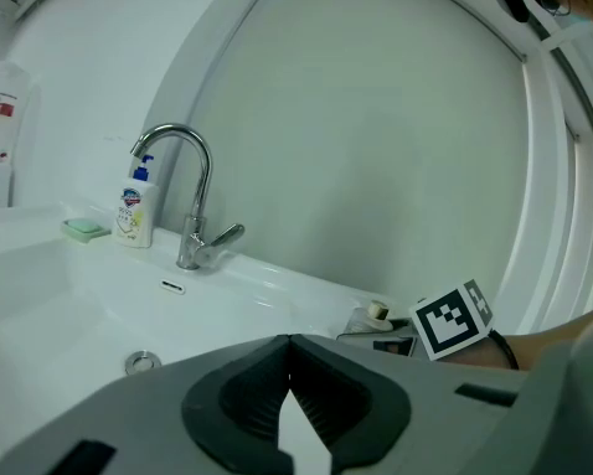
curved chrome tap position in the image ... [190, 244]
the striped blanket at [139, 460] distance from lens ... no striped blanket in this image
estimated 3D distance, the point at [194, 137] to the point at [117, 173] ... 0.305 metres
